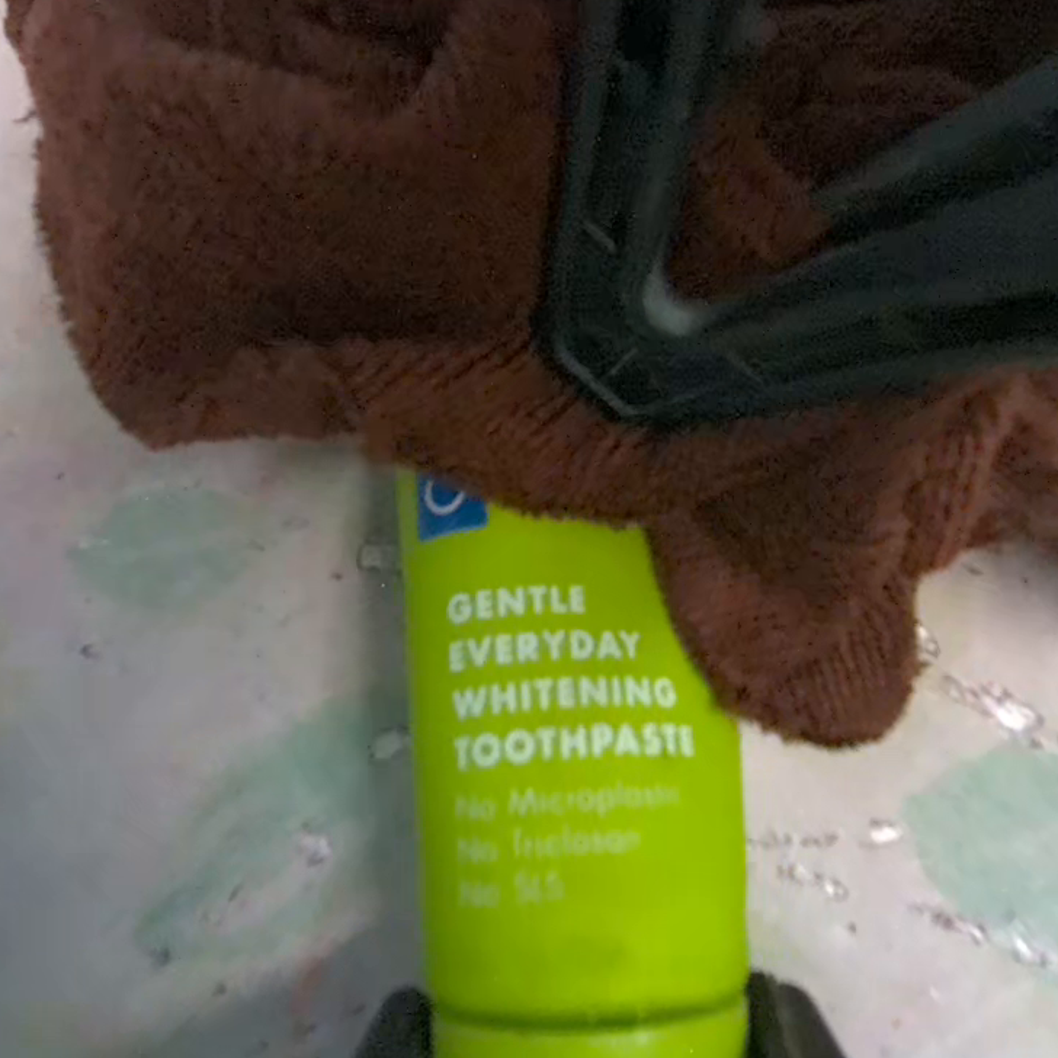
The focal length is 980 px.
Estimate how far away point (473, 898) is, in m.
0.084
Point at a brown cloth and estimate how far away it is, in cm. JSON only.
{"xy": [289, 42], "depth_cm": 7.6}
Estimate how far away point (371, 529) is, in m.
0.110
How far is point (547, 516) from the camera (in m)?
0.087
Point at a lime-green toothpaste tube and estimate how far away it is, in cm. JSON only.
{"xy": [570, 733], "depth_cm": 8.4}
